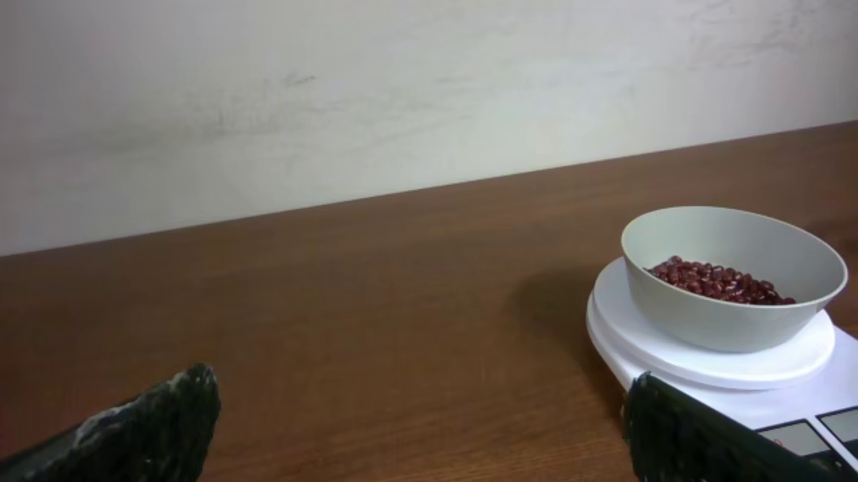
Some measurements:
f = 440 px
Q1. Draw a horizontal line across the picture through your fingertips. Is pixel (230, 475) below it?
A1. Yes.

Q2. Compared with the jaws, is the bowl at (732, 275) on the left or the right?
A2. For the bowl at (732, 275), it's right.

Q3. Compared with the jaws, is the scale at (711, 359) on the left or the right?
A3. For the scale at (711, 359), it's right.

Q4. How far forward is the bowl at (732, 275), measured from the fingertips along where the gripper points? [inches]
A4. Around 7.4in forward.

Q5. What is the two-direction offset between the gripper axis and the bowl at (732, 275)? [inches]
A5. The gripper should go 8.2in right and 3.1in down.

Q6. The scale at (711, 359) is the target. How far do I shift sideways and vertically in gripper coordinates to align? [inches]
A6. Move the gripper 6.7in right and 4.1in down.

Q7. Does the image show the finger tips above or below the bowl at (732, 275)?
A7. In the image, the finger tips are below the bowl at (732, 275).

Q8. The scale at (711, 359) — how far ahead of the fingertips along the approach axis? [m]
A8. 0.131m forward.

